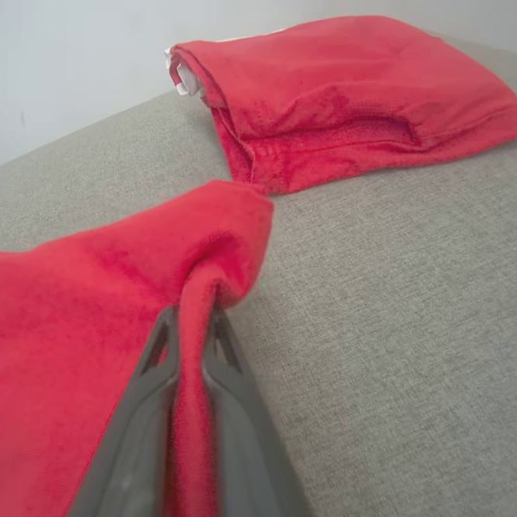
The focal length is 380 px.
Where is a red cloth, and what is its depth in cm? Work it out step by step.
Position in the image: (345, 97)
Endpoints: (215, 121), (494, 75)
Size in pixels = sqrt((494 - 215)^2 + (121 - 75)^2) = 283 px
Actual size ≈ 14.1 cm
Distance from the camera = focal length * actual size / size in pixels = 380 * 14.1 / 283 = 18.9 cm
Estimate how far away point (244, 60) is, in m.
0.196
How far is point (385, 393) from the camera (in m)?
0.131
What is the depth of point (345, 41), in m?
0.222
